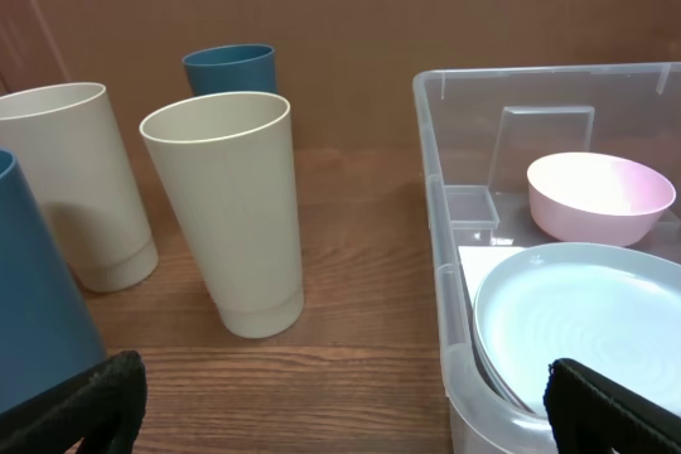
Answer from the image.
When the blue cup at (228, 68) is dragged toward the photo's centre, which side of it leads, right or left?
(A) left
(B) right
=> B
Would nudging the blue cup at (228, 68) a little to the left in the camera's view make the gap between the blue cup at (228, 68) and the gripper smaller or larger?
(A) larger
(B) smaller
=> A
